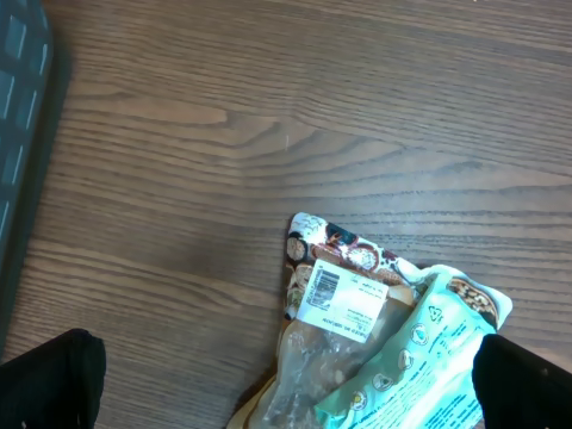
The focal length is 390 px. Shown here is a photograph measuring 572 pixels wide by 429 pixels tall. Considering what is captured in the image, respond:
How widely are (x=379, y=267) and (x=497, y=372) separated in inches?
6.51

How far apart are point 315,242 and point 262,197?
0.182 feet

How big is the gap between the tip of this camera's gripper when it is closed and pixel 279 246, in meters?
0.183

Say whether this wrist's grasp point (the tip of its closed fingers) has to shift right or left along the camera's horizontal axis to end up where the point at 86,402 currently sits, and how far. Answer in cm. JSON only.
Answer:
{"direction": "left", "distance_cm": 4.6}

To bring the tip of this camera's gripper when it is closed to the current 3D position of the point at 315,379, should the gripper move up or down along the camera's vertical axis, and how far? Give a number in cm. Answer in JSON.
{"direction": "down", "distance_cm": 6.7}

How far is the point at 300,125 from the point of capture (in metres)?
0.284

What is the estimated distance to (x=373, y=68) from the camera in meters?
0.285

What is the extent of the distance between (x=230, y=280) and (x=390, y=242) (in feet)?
0.384

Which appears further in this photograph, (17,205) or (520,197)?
(520,197)

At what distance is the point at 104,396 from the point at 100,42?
26.5 cm

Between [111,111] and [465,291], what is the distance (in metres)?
0.282

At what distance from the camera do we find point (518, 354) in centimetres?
8.0

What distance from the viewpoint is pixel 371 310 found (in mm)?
243

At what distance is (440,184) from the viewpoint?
0.277 metres

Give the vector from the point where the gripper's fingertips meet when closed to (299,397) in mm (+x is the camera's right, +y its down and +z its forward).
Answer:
(10, 77, 139)

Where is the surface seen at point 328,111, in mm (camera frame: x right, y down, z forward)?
(31, -75, 284)

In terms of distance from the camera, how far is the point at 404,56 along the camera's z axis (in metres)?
0.285

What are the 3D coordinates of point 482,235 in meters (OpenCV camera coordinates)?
(0.138, 0.015, 0.273)

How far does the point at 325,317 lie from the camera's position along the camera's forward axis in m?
0.241

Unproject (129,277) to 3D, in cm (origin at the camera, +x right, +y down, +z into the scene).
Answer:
(-11.5, 4.6, 28.1)

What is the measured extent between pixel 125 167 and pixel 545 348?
32.6 centimetres

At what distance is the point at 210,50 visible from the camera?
291mm

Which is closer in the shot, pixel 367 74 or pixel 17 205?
pixel 17 205

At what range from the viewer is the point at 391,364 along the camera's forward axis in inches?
8.95
